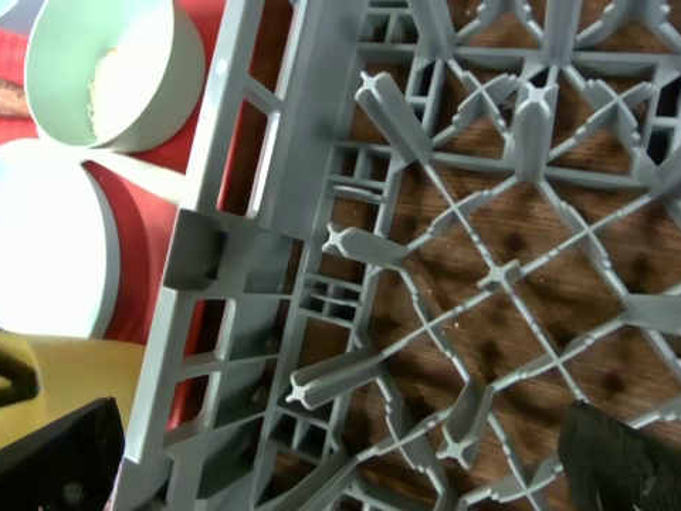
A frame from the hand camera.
Query: What distance separates the spot at pixel (305, 403) from the camera in centimetres? Roughly is fine. Leave out the unit.
Result: 15
Query: What distance separates the spot at pixel (213, 358) from the camera in centimetres? Roughly is fine. Leave out the unit.
Result: 20
Query: What distance separates the grey rack near (217, 256) from the camera in centimetres? Roughly is fine. Leave out the unit.
Result: 19
Query: What distance separates the spot at pixel (643, 41) from the camera in centimetres? Roughly is fine. Leave out the unit.
Result: 20
